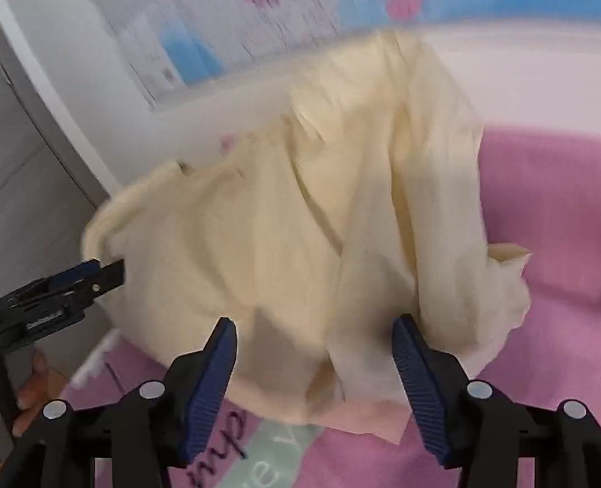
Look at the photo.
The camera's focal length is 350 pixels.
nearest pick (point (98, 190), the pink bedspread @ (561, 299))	The pink bedspread @ (561, 299)
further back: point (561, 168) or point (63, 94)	Point (63, 94)
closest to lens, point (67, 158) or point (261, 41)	Point (261, 41)
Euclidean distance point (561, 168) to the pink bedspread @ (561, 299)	11.4 centimeters
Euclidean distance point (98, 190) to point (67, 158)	18.7 centimeters
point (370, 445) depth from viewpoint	24.5 centimeters
